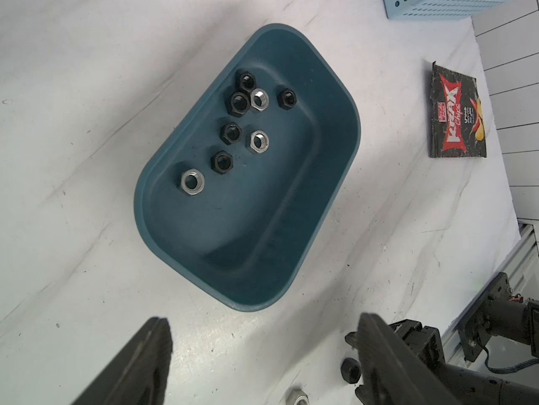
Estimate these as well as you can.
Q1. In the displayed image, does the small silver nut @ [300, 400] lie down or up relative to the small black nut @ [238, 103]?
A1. down

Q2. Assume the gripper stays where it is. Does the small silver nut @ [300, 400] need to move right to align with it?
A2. nope

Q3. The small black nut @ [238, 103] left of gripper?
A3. yep

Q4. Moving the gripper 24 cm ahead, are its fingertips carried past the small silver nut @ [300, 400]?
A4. yep

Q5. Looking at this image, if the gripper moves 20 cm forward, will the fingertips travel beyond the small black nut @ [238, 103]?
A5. nope

